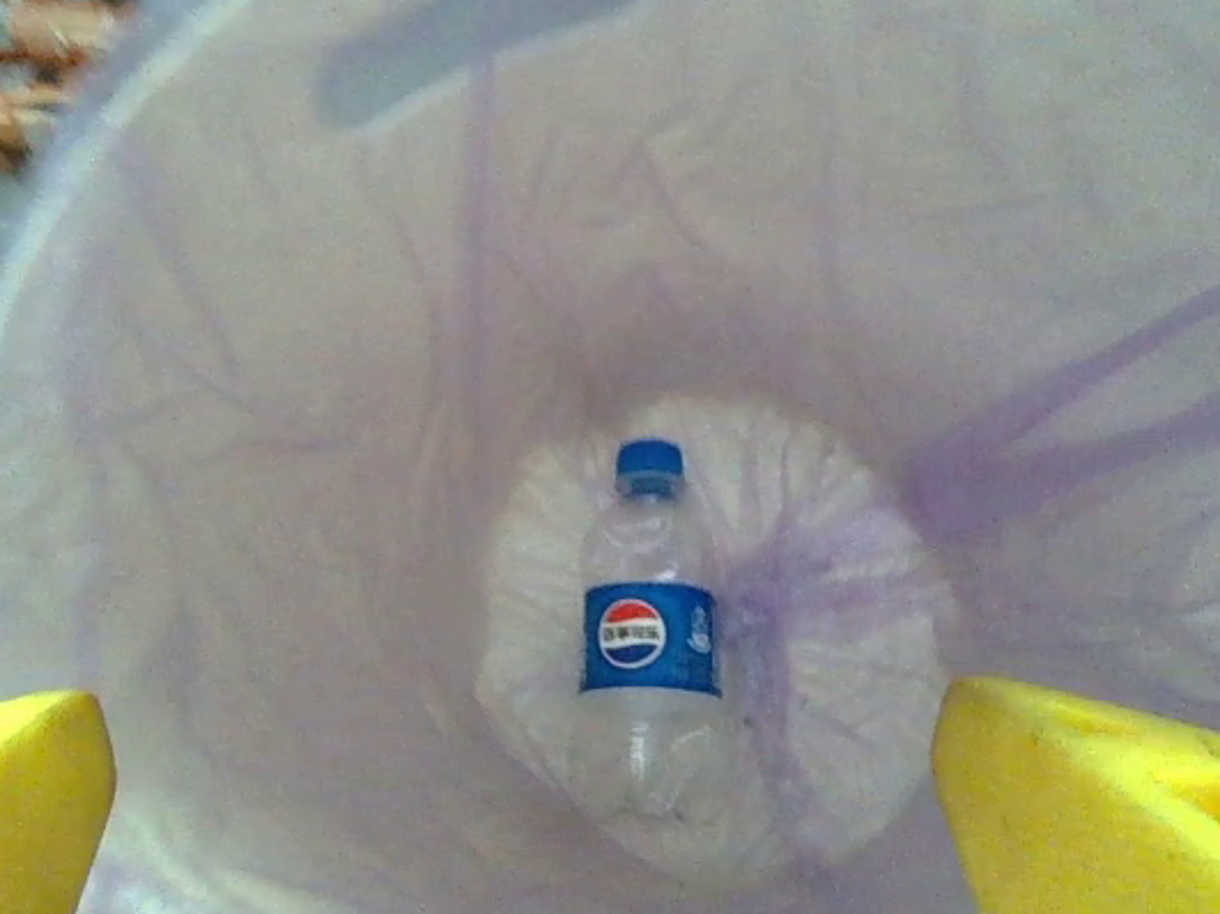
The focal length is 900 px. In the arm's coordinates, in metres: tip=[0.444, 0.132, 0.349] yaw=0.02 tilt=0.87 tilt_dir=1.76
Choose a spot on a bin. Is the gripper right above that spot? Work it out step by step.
Bin: pixel (237, 414)
Spot straight below the gripper: (669, 768)
Gap right in the picture ≈ -0.091 m
Gap up in the picture ≈ 0.082 m
Picture right, in the arm's axes = (cos(yaw), sin(yaw)) = (cos(0.02), sin(0.02)) = (1.000, 0.020)
Picture up, in the arm's axes = (-sin(yaw), cos(yaw)) = (-0.020, 1.000)
Move = gap right * picture right + gap up * picture up = -0.091 * (1.000, 0.020) + 0.082 * (-0.020, 1.000) = (-0.093, 0.080) m
Goal = tip + move = (0.444, 0.132) + (-0.093, 0.080) = (0.351, 0.212) m
Length of the move = sqrt((-0.093)^2 + 0.080^2) = 0.123 m
Lined up (within 0.02 m)? 0.123 >= 0.02, so no
